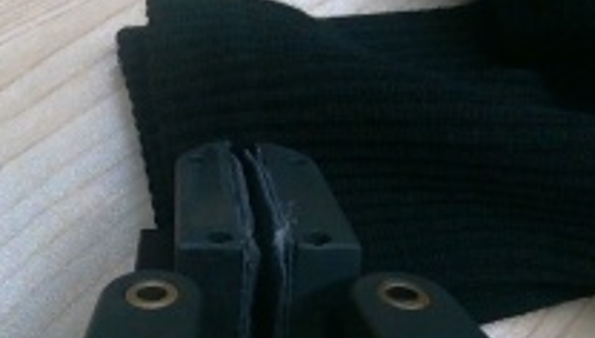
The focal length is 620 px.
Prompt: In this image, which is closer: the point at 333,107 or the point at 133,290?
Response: The nearer one is the point at 133,290.

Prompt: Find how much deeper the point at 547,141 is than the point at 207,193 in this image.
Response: Just about 1.6 inches.

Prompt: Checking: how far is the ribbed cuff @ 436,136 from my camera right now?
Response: I'd estimate 4.7 inches.

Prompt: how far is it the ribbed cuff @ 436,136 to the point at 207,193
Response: Straight line: 2.1 inches.

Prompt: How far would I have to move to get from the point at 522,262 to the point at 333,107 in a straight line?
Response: Straight line: 1.7 inches.

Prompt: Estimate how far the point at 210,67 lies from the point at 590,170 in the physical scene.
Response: Estimated: 2.8 inches.

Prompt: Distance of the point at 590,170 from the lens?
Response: It's about 4.8 inches away.

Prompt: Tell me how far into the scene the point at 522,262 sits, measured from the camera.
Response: Roughly 4.6 inches from the viewpoint.

